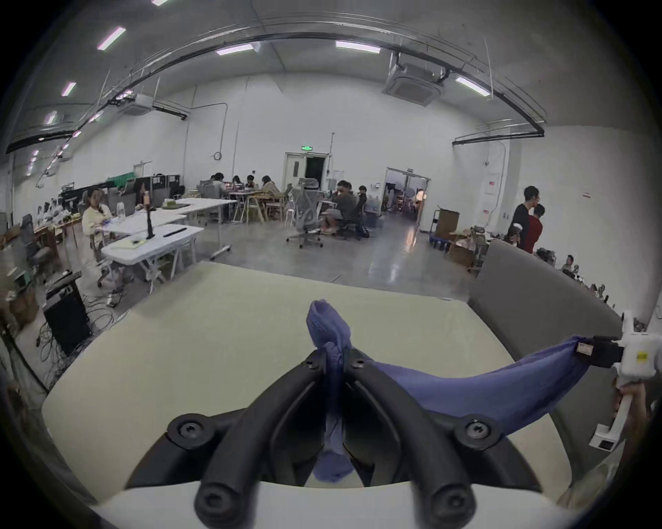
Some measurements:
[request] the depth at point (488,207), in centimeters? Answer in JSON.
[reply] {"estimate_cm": 568.6}
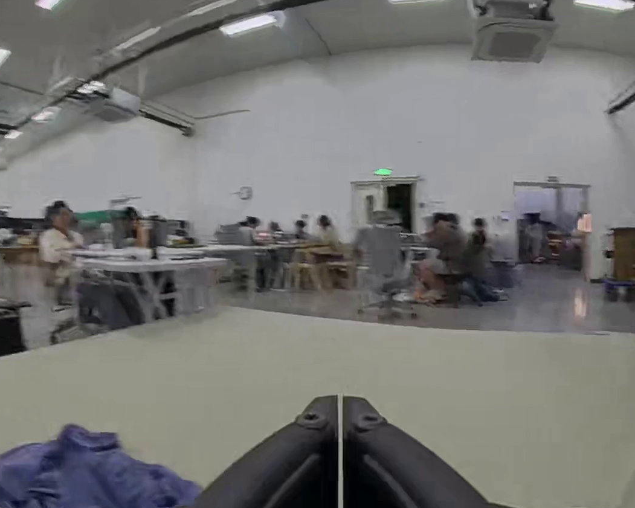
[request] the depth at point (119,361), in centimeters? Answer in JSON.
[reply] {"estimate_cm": 87.0}
